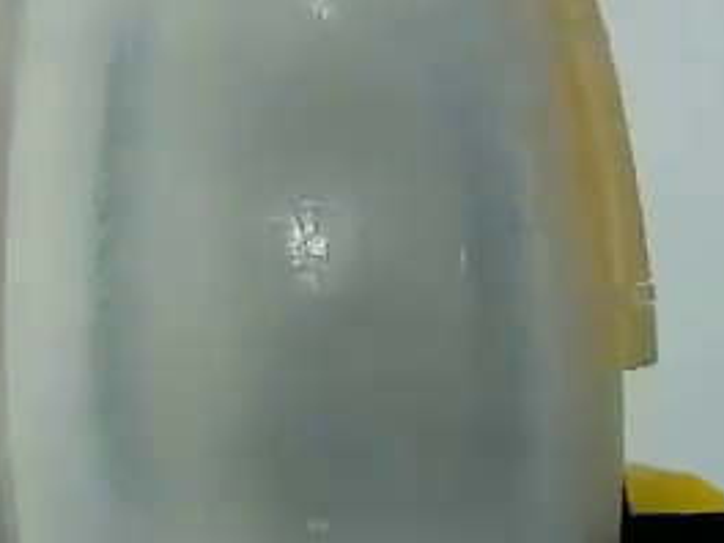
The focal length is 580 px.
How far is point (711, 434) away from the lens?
5.96 inches

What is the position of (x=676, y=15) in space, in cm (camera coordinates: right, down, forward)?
(10.9, -8.2, 16.2)

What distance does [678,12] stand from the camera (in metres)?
0.162

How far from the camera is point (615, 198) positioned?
0.091 m

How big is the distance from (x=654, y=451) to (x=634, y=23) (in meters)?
0.132

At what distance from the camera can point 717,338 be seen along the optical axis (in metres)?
0.154

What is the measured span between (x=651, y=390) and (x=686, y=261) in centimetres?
3.9

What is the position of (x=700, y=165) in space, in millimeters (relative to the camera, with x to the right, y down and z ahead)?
(107, -29, 158)

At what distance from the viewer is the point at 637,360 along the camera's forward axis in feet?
0.293

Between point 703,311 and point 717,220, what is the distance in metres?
0.028

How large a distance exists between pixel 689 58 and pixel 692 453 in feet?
0.408

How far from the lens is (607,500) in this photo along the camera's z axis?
89 millimetres

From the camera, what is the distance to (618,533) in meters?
0.087

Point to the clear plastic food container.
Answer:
(292, 223)

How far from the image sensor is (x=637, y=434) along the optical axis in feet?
0.496
